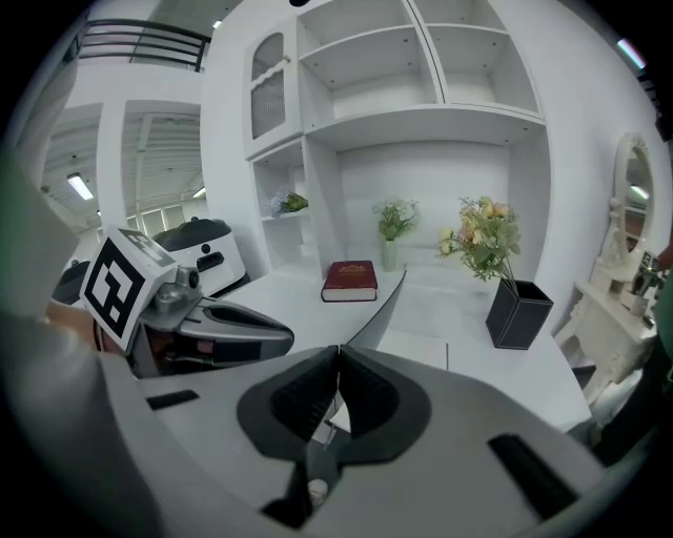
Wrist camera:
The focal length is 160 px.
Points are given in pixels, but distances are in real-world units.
<question>Please give distance of point x=367, y=123 from point x=252, y=340. Use a full sentence.</question>
<answer>As the crow flies, point x=367, y=123 to point x=252, y=340 is 56.5 centimeters.</answer>
<question>Please give distance of point x=456, y=345 from point x=243, y=280. Use a full sentence.</question>
<answer>As the crow flies, point x=456, y=345 to point x=243, y=280 is 114.4 centimeters.</answer>
<question>Please give distance of point x=304, y=233 from point x=246, y=194. Use a full sentence.</question>
<answer>As the crow flies, point x=304, y=233 to point x=246, y=194 is 56.1 centimeters.</answer>
<question>farther from camera: point x=252, y=340 than point x=304, y=233?</question>
<answer>no</answer>
<question>Depth to point x=246, y=194, please. Use a full sentence.</question>
<answer>From the lens, point x=246, y=194 is about 95.2 centimeters away.</answer>
